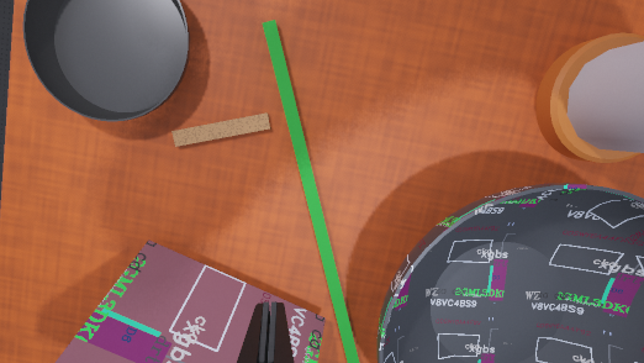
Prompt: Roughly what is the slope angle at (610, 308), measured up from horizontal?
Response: Approximately 37°.

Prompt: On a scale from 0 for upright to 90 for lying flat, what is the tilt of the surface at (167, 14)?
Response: Approximately 90°.

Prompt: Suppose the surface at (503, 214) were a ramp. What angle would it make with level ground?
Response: Approximately 39°.

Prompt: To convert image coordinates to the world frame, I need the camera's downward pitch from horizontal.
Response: Approximately 82°.

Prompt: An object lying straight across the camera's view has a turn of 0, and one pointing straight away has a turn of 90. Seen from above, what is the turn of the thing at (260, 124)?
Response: Approximately 10°.

